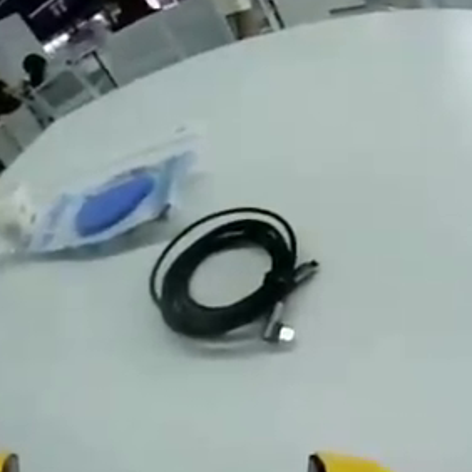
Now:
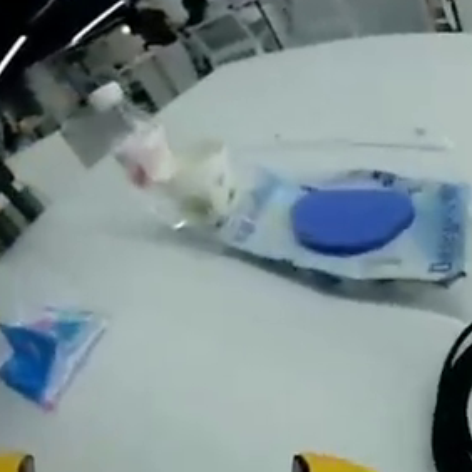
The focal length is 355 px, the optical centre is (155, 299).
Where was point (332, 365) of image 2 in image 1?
[99, 296]
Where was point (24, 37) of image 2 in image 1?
out of view
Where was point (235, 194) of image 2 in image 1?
[36, 216]
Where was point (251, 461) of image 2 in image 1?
[56, 370]
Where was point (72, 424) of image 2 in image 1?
out of view
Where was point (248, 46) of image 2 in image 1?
[87, 95]
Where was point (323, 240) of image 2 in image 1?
[92, 225]
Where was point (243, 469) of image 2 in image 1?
[52, 377]
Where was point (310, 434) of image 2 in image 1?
[88, 339]
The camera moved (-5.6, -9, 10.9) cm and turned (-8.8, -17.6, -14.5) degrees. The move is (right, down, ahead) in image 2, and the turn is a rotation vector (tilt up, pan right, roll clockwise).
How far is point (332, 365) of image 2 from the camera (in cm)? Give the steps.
Match in image 1: (99, 296)
Lens distortion: too large to triangulate
Depth by eye ≈ 19.7 cm
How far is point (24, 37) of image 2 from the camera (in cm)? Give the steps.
Match in image 1: out of view, so can't triangulate
Depth by eye ≈ 399.5 cm
